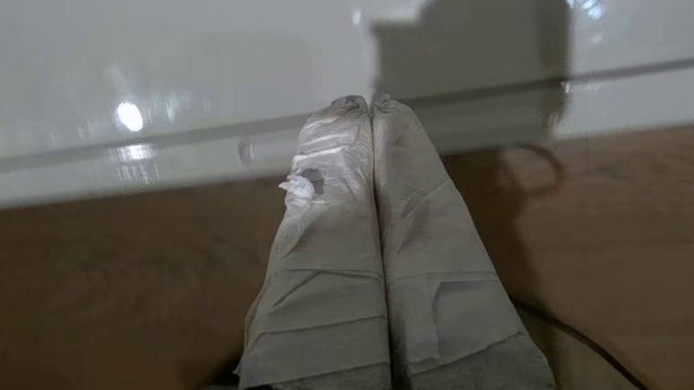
**Along the optical axis, what's the offset from the spot at pixel [50, 152] to the spot at pixel [662, 242]?**
About 482 mm further away.

**quick q: the spot at pixel [88, 230] under 1600 mm from the cam? Write 1 for yes and 0 for no.**
1

**Depth to the spot at pixel [679, 363], please.**
788 mm.

**Can you tell how far the spot at pixel [39, 25] is from the camera?**
The camera is 249 mm from the spot at pixel [39, 25].

**What depth would a depth sensor at the camera report for the spot at pixel [62, 12]?**
Roughly 244 mm from the viewpoint.

**Distance of the spot at pixel [88, 230] relative to the spot at pixel [39, 25]?**
That's roughly 785 mm.

**Give me the range from the camera to the spot at pixel [8, 139].**
Somewhere near 272 mm.

